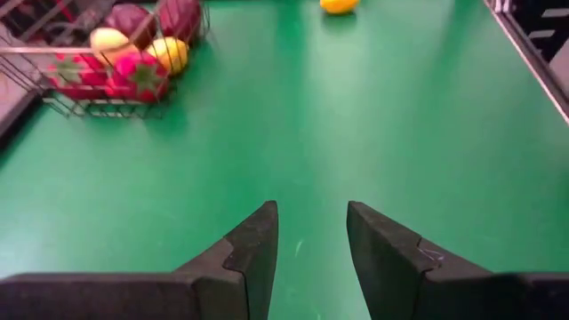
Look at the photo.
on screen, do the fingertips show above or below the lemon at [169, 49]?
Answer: below
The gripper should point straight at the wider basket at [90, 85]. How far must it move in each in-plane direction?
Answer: left: 0.287 m, up: 0.021 m
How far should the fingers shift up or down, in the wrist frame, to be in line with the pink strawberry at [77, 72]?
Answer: up: 0.039 m
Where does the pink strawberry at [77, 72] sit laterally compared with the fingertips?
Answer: left: 0.295 m
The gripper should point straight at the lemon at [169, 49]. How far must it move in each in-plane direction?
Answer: left: 0.185 m, up: 0.069 m
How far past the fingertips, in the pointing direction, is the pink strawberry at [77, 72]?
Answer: approximately 0.308 m
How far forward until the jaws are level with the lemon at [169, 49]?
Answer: approximately 0.357 m
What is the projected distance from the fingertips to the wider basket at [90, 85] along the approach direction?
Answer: approximately 0.314 m
